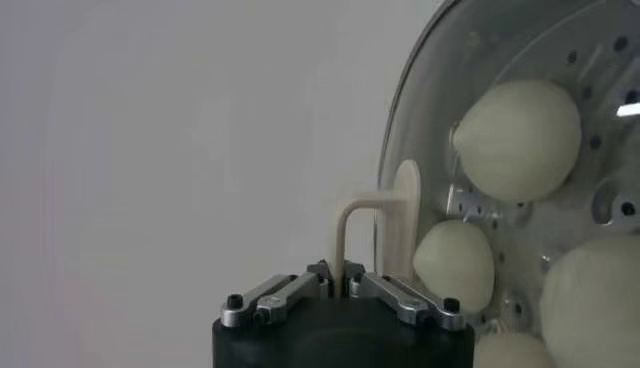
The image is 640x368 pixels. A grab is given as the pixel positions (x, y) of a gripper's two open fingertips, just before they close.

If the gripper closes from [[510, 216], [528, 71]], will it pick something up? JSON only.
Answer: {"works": true}

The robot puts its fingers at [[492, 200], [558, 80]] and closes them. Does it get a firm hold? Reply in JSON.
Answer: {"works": true}

